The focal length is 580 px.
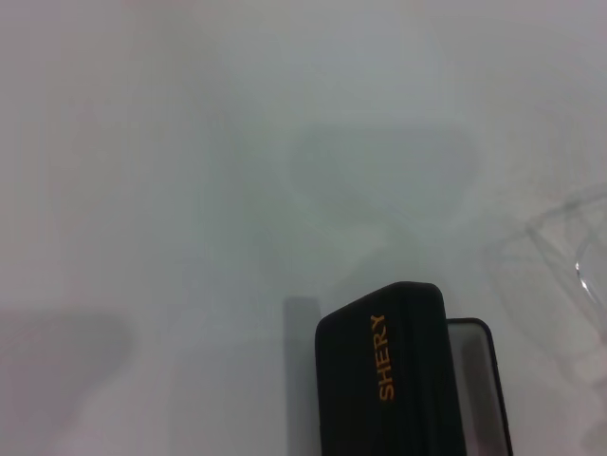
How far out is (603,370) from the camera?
0.964ft

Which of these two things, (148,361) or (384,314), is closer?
(384,314)

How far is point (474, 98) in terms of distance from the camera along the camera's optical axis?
0.35 metres

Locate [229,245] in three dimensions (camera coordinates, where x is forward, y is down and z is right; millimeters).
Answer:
(280, 7, -33)

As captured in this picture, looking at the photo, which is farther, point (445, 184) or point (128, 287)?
point (445, 184)

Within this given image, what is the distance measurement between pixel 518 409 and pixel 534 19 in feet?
0.83

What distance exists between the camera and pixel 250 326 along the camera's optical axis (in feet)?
0.87

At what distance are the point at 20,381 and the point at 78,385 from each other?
0.89 inches

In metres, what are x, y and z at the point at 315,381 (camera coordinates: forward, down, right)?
(0.263, 0.068, 0.008)

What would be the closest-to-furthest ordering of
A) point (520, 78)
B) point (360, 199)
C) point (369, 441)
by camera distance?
point (369, 441) < point (360, 199) < point (520, 78)

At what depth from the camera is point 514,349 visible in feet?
0.95

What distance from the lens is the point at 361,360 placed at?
0.697 feet

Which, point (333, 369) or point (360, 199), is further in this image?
point (360, 199)

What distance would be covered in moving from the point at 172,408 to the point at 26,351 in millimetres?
65

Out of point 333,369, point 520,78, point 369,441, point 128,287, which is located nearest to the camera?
point 369,441

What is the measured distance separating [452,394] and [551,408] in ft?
0.40

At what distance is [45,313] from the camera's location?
0.825ft

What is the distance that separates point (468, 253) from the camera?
30.4 centimetres

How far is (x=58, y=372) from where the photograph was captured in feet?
0.80

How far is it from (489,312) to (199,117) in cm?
18.0

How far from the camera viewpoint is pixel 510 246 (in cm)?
31.1

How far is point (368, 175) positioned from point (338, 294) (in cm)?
7.0

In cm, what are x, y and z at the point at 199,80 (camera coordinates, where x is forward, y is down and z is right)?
(31.3, -8.1, -5.3)
